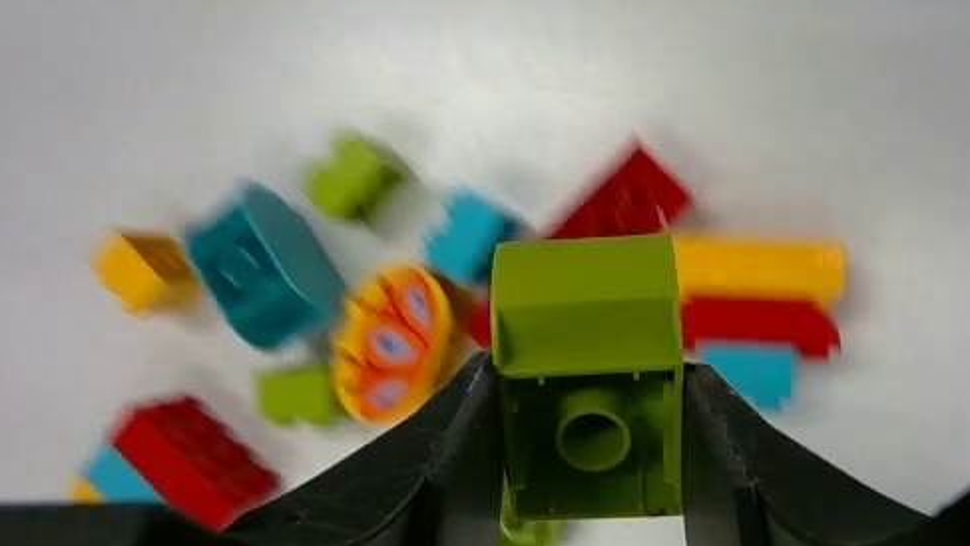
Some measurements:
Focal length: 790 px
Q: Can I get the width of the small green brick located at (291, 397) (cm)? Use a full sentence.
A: The span of the small green brick located at (291, 397) from edge to edge is 2.0 centimeters.
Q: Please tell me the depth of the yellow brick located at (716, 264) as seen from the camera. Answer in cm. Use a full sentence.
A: In camera coordinates, the yellow brick located at (716, 264) has a depth of 27.9 centimeters.
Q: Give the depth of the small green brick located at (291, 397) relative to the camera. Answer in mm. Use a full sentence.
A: The range from the camera to the small green brick located at (291, 397) is 306 millimeters.
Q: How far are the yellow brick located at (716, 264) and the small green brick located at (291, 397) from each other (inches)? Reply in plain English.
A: Straight-line distance, the yellow brick located at (716, 264) to the small green brick located at (291, 397): 6.8 inches.
